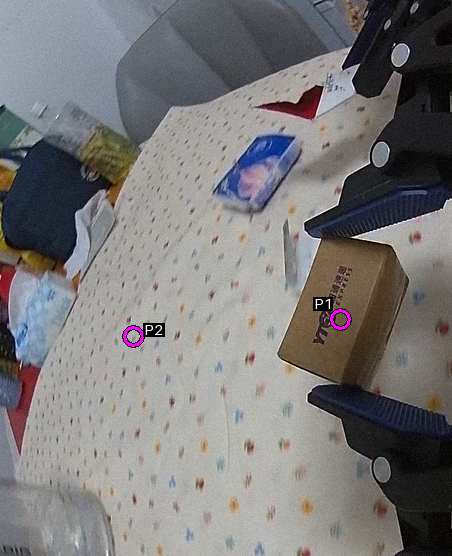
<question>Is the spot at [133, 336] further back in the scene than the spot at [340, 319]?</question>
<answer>yes</answer>
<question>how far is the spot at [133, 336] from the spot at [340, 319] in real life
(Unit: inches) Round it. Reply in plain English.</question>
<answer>The spot at [340, 319] and the spot at [133, 336] are 11 inches apart.</answer>
